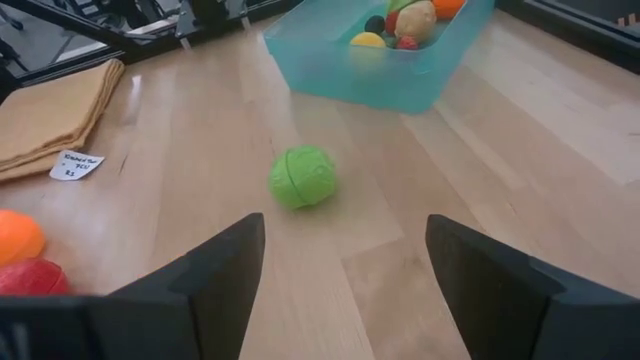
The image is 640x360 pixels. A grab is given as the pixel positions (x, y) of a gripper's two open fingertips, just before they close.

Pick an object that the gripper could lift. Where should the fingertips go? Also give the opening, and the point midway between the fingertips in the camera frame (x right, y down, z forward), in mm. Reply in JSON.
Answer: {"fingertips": [[266, 218], [350, 167]], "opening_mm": 78, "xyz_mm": [-7, 12, 258]}

